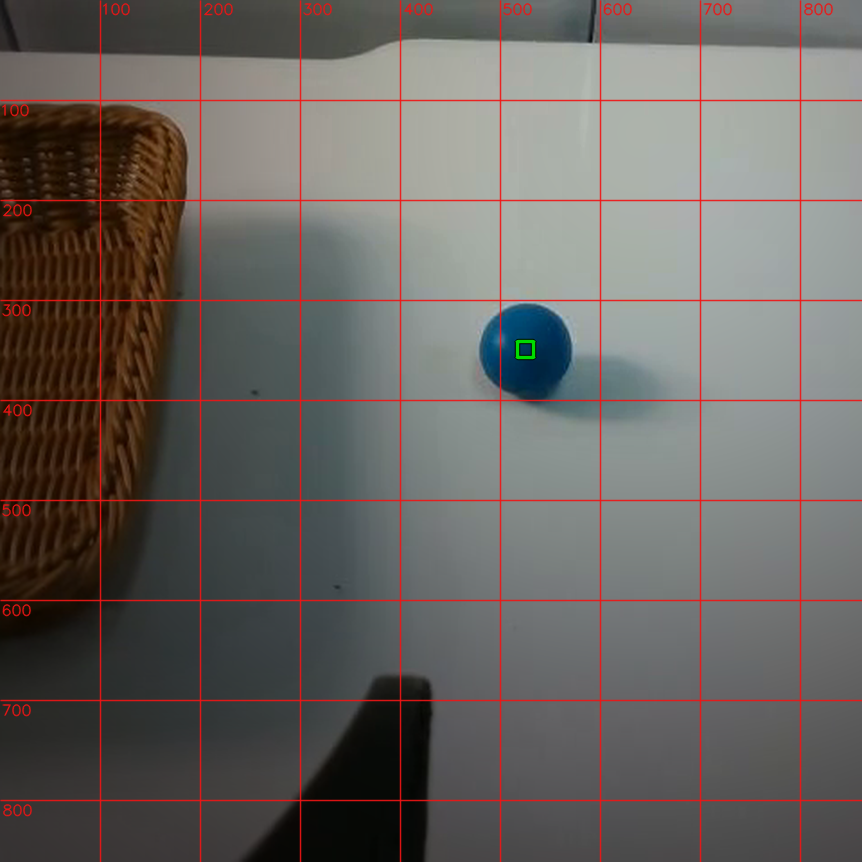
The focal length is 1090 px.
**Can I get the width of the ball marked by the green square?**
44 mm

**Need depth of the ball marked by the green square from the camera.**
501 mm

